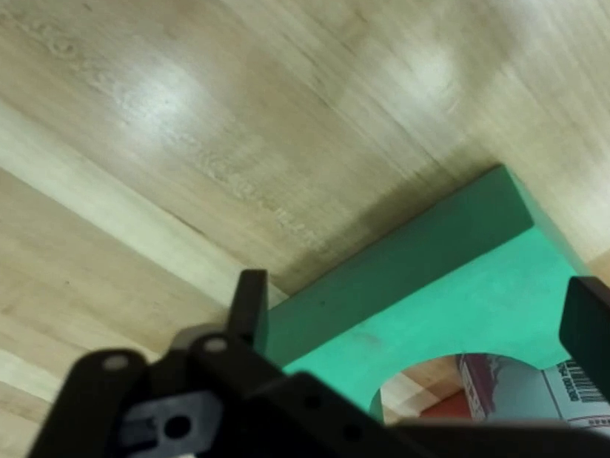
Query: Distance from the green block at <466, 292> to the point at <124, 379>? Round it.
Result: 5 in
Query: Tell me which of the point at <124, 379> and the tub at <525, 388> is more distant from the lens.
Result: the tub at <525, 388>
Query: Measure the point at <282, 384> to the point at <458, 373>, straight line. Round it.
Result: 9 in
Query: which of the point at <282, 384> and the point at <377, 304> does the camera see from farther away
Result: the point at <377, 304>
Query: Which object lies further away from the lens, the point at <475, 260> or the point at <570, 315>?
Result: the point at <475, 260>
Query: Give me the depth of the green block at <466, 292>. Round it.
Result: 8 in
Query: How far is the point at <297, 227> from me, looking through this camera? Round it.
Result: 9 in
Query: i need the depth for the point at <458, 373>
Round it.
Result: 11 in
